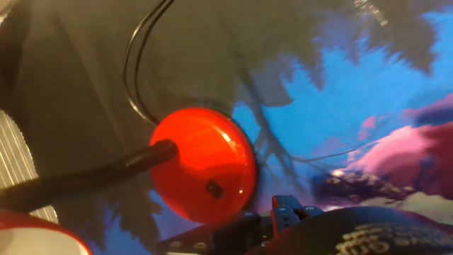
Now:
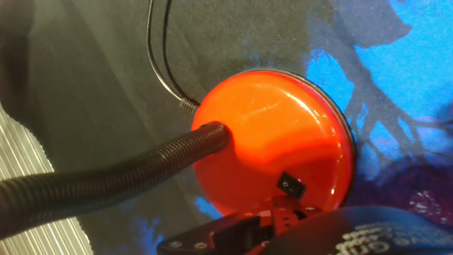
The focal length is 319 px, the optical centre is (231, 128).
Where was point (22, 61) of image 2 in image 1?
[12, 62]
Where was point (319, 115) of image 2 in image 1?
[236, 144]
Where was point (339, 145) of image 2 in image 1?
[246, 165]
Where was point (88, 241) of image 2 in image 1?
[56, 216]
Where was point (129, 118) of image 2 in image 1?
[103, 124]
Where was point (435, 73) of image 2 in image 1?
[304, 129]
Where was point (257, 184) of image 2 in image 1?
[193, 186]
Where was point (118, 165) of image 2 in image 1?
[99, 170]
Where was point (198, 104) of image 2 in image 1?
[157, 123]
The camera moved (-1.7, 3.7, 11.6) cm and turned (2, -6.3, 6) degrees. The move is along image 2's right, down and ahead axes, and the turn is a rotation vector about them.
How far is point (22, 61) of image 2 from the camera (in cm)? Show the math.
Match in image 1: (12, 62)
Lens distortion: small
With the camera's turn undone = (12, 62) rotated by (-2, 6.3, -6) degrees = (56, 97)
Disparity in y = 97 - 61 = 36 px
Pixels from centre = 97 - 128 = -31 px
Depth = (focal length * move down - pixels from centre * move ahead) / disparity = (319 * 3.7 - (-31) * 11.6) / 36 = (1180.3 - (-359.6)) / 36 = 1539.9 / 36 = 42.8 cm
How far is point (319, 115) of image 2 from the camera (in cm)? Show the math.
Match in image 1: (236, 144)
Lens distortion: small
With the camera's turn undone = (236, 144) rotated by (-2, 6.3, -6) degrees = (274, 153)
Disparity in x = 274 - 319 = -45 px
Pixels from centre = 274 - 231 = 43 px
Depth = (focal length * move right - pixels from centre * move ahead) / disparity = (319 * (-1.7) - 43 * 11.6) / (-45) = (-542.3 - 498.8) / (-45) = -1041.1 / (-45) = 23.1 cm
